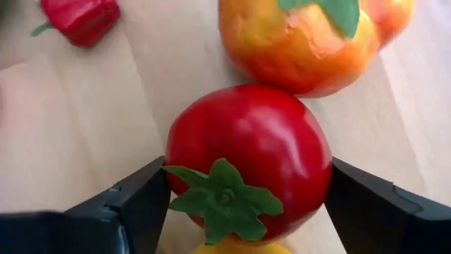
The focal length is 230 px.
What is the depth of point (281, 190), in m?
0.073
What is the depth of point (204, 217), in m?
0.078
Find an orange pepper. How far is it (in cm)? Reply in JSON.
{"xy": [296, 42], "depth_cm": 7.7}
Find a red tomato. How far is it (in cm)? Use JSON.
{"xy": [246, 151], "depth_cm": 7.3}
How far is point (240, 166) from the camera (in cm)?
7.4
